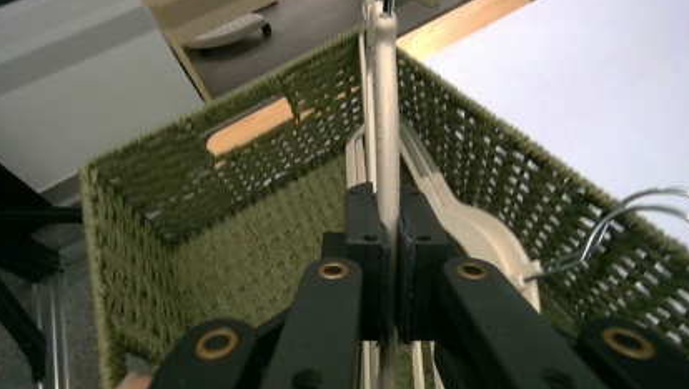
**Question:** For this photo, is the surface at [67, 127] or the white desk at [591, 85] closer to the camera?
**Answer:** white desk at [591, 85]

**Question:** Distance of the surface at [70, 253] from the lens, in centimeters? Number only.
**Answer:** 120.3

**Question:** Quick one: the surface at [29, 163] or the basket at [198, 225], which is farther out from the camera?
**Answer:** surface at [29, 163]

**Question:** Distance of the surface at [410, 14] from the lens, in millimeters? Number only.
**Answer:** 1700

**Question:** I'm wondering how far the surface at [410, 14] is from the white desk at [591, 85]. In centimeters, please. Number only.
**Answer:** 150.5

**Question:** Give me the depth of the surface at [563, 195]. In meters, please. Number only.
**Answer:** 0.202

